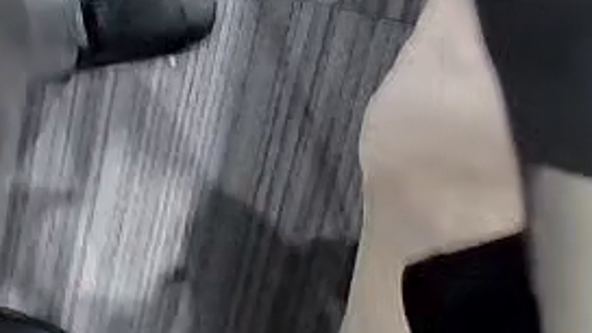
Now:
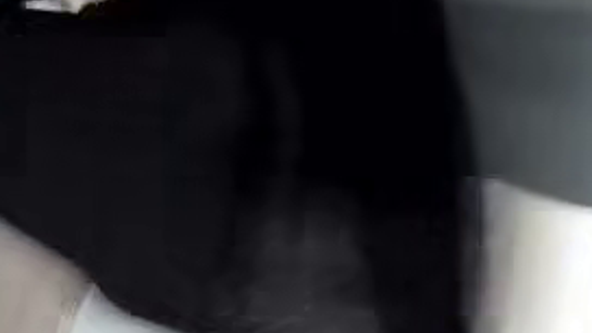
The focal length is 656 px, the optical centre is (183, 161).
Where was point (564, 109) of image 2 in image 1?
on the gripper
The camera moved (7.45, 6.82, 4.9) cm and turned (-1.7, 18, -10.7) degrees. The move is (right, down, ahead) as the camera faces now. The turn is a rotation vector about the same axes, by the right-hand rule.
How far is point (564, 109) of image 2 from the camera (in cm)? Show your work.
In image 1: it moves with the camera, so can't triangulate
Depth ≈ 6.3 cm
